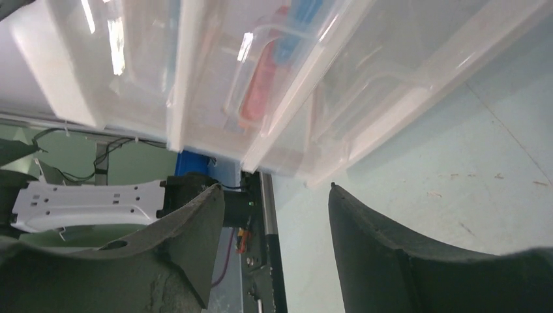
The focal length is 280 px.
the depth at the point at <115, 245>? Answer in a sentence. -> Looking through the camera, the point at <115, 245> is about 7.2 centimetres away.
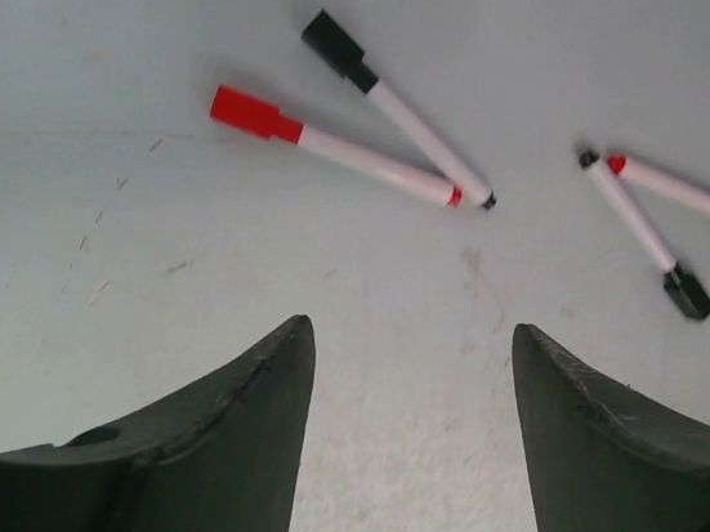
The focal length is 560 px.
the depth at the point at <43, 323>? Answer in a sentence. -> Looking through the camera, the point at <43, 323> is about 22.3 centimetres away.
